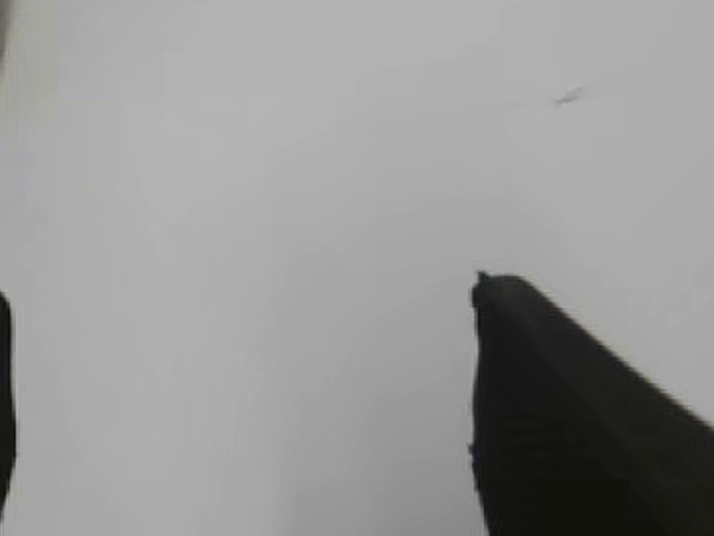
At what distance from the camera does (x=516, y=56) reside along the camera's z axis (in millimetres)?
408

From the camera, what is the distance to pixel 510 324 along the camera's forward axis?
10.7 cm

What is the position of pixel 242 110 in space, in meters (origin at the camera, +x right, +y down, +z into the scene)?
(-0.047, -0.066, 0.401)

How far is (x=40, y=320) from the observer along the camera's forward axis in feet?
1.186

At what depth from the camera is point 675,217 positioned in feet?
1.221

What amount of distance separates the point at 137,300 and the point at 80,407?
4.4 centimetres

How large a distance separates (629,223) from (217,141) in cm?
16.2

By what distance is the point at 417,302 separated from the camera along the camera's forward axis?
1.182 ft

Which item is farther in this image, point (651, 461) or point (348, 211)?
point (348, 211)

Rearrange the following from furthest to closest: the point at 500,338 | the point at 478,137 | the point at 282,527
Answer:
the point at 478,137, the point at 282,527, the point at 500,338

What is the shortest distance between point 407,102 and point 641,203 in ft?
0.319

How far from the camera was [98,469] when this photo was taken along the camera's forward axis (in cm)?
33.6

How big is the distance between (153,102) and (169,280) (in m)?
0.086

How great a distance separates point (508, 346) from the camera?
0.347 ft

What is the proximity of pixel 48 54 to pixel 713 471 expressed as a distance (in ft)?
1.280

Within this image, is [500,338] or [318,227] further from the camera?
[318,227]

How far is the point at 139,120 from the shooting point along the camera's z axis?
40.1 centimetres

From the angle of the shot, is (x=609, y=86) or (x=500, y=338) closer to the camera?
(x=500, y=338)

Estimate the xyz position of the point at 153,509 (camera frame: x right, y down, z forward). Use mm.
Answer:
(-68, 80, 330)

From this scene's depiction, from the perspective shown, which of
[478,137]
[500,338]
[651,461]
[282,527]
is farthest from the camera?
[478,137]

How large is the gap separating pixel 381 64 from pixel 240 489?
18.3 cm

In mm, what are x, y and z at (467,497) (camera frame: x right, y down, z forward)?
(34, 73, 330)

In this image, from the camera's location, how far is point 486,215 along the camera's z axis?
37.5cm
